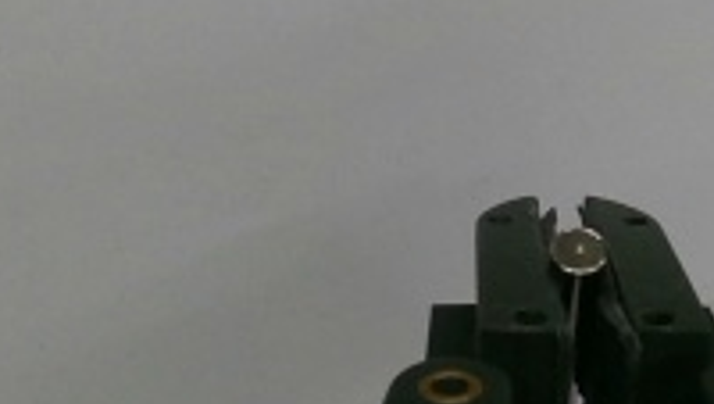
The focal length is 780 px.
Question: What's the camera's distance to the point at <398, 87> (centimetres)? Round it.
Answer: 18 centimetres

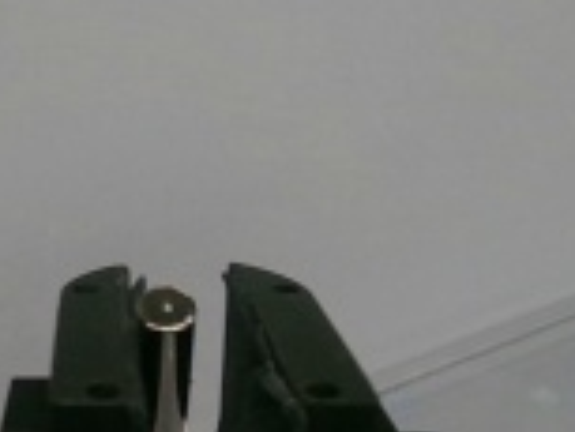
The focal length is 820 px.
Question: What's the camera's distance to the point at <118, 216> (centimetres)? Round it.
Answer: 19 centimetres

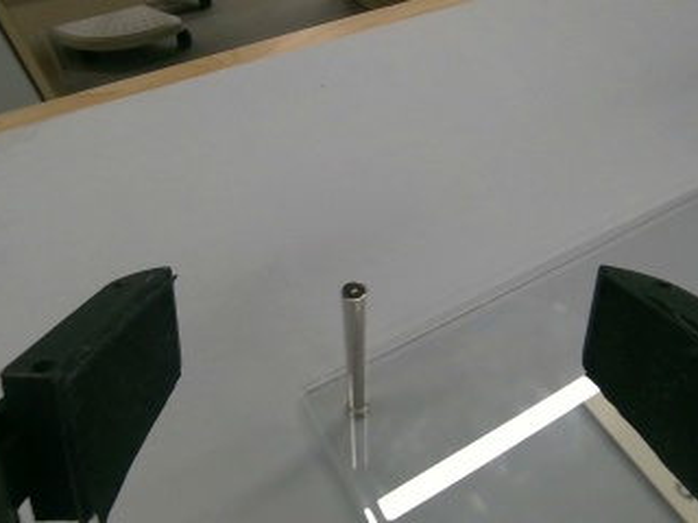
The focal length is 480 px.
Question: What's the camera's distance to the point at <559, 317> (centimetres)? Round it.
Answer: 19 centimetres

